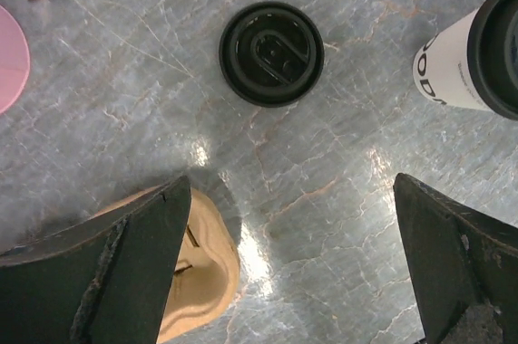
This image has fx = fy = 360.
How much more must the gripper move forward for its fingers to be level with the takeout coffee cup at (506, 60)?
about 3.3 in
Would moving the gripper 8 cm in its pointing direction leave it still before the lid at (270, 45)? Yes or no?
yes
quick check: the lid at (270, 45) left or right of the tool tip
left
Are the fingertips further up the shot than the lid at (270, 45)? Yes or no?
no
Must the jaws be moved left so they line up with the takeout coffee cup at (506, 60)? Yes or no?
no
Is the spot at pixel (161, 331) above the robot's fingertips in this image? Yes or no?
no
